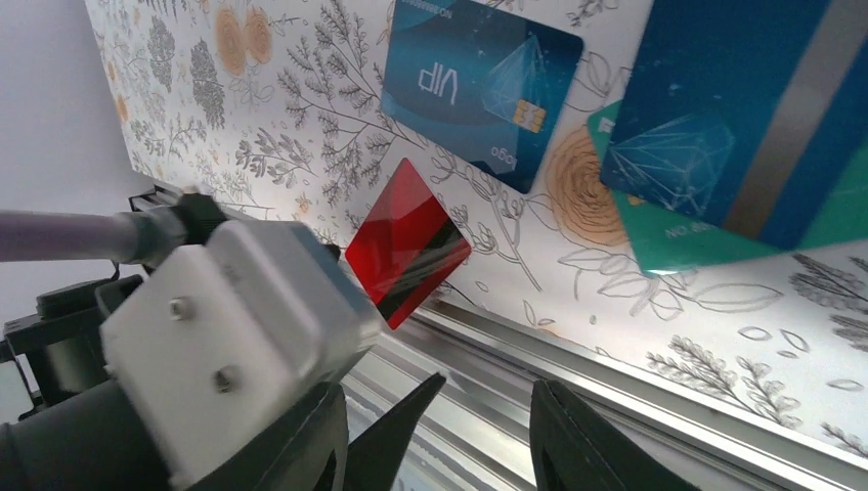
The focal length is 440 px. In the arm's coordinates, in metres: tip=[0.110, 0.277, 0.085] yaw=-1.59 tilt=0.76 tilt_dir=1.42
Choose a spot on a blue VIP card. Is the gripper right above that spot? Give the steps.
Blue VIP card: at (476, 87)
Where the gripper would land: (608, 288)
Gap right in the picture ≈ -0.056 m
Gap up in the picture ≈ 0.065 m
Picture right, in the arm's axes = (cos(yaw), sin(yaw)) = (cos(-1.59), sin(-1.59)) = (-0.019, -1.000)
Picture up, in the arm's axes = (-sin(yaw), cos(yaw)) = (1.000, -0.019)
Move = gap right * picture right + gap up * picture up = -0.056 * (-0.019, -1.000) + 0.065 * (1.000, -0.019) = (0.066, 0.055) m
New position = tip + move = (0.110, 0.277) + (0.066, 0.055) = (0.176, 0.332) m
Length of the move = sqrt(0.066^2 + 0.055^2) = 0.086 m
Lined up (within 0.02 m)? 0.086 >= 0.02, so no
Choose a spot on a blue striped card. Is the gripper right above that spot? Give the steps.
Blue striped card: at (737, 113)
Where the gripper would land: (608, 288)
Gap right in the picture ≈ 0.027 m
Gap up in the picture ≈ 0.058 m
Picture right, in the arm's axes = (cos(yaw), sin(yaw)) = (cos(-1.59), sin(-1.59)) = (-0.019, -1.000)
Picture up, in the arm's axes = (-sin(yaw), cos(yaw)) = (1.000, -0.019)
Move = gap right * picture right + gap up * picture up = 0.027 * (-0.019, -1.000) + 0.058 * (1.000, -0.019) = (0.057, -0.028) m
New position = tip + move = (0.110, 0.277) + (0.057, -0.028) = (0.167, 0.249) m
Length of the move = sqrt(0.057^2 + (-0.028)^2) = 0.064 m
Lined up (within 0.02 m)? 0.064 >= 0.02, so no
